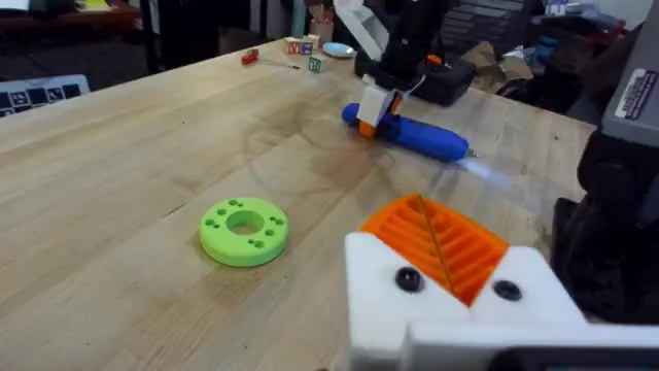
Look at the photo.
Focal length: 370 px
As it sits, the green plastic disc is 2.1 cm tall.
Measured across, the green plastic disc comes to 8.5 cm.
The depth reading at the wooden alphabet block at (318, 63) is 81.1 cm.
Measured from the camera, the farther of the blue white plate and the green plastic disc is the blue white plate.
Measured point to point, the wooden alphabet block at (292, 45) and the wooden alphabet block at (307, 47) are 3.5 cm apart.
